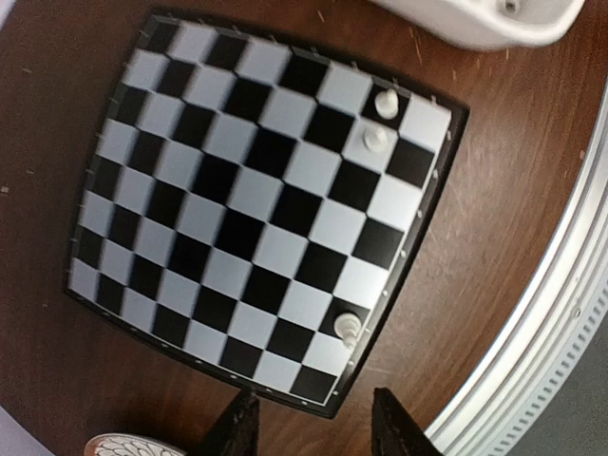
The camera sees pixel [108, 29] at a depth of 22.1 cm.
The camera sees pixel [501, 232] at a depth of 23.8 cm.
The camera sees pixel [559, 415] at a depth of 25.8 cm.
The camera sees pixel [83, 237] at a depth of 23.2 cm.
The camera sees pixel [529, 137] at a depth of 22.6 cm.
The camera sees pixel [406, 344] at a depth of 25.3 cm.
